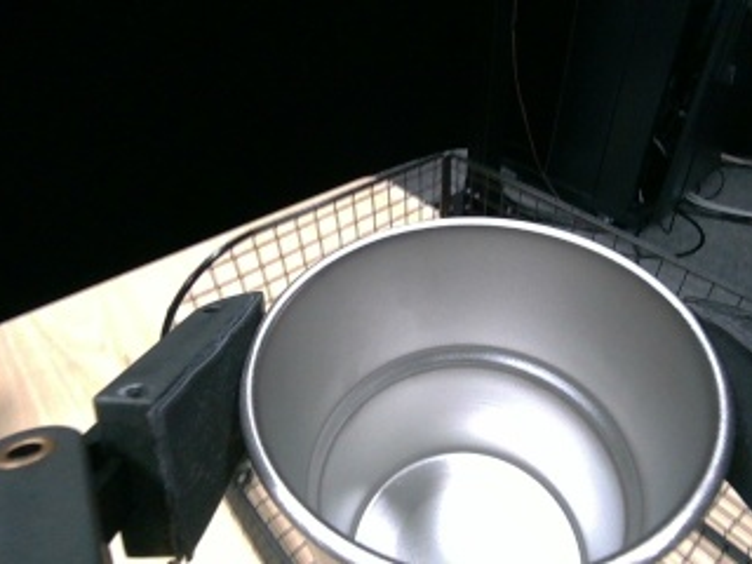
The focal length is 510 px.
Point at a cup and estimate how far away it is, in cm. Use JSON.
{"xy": [485, 388], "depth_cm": 12.3}
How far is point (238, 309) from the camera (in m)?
0.083
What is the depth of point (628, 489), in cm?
9.1
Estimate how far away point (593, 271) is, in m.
0.094
